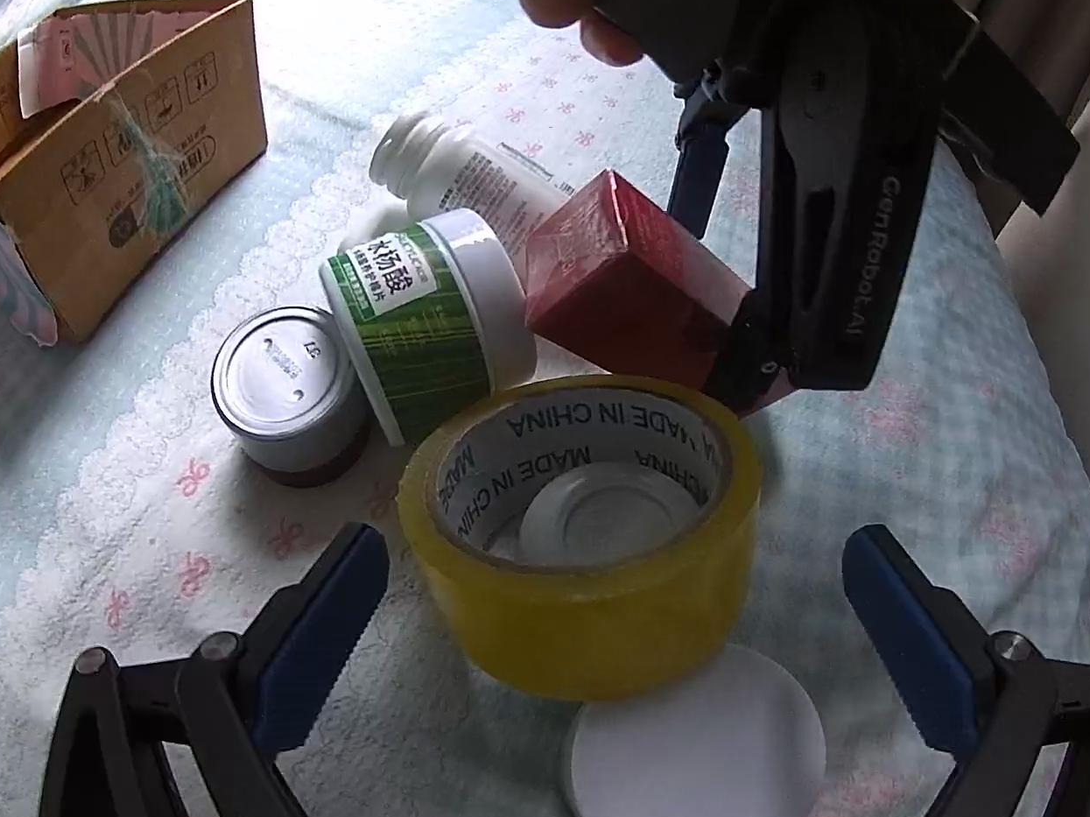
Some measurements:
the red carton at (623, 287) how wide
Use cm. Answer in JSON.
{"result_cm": 6.9}
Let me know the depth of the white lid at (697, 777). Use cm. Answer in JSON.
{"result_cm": 10.5}
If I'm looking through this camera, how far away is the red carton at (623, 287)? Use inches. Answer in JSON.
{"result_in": 5.7}
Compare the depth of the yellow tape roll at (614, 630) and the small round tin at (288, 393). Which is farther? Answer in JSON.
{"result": "small round tin"}
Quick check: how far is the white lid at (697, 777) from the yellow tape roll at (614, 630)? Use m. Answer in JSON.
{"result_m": 0.051}
